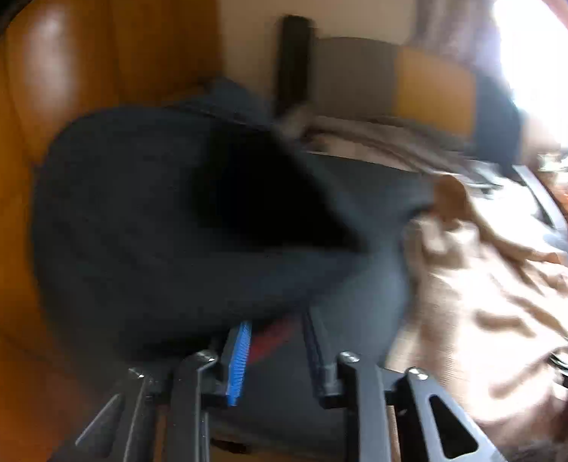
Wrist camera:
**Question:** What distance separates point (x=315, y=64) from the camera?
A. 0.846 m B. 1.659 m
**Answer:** A. 0.846 m

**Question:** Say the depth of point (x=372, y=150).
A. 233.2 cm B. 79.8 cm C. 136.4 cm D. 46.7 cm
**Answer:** B. 79.8 cm

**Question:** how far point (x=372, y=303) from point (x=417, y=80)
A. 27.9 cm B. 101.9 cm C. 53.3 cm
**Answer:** B. 101.9 cm

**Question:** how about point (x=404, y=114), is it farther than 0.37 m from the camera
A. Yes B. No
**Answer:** A. Yes

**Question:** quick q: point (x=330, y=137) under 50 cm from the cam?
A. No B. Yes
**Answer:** A. No

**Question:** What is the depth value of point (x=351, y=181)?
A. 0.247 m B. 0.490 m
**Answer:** B. 0.490 m

